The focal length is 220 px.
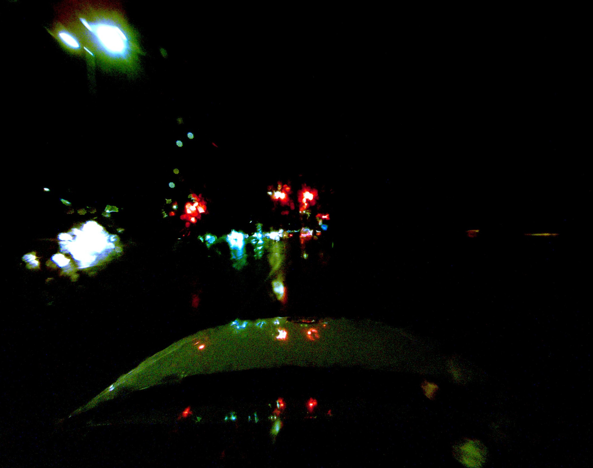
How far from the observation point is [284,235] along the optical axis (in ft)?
132

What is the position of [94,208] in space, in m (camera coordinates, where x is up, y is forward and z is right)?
(0.93, 8.78, -8.17)

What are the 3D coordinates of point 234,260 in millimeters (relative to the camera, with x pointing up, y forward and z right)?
(-1498, 11911, -3552)

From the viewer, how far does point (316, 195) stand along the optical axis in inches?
1122

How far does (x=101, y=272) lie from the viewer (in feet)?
26.9

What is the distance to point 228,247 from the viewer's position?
2180 centimetres

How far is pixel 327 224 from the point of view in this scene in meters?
28.7

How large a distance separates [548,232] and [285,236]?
37910mm

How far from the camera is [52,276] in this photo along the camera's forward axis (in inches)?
280

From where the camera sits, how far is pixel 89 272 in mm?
8109

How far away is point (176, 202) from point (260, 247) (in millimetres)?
21021

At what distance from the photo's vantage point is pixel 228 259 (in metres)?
12.7

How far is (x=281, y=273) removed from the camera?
8.12 metres

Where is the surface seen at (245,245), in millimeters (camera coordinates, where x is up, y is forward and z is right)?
(-2208, 37751, -9385)

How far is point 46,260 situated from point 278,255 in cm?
1318
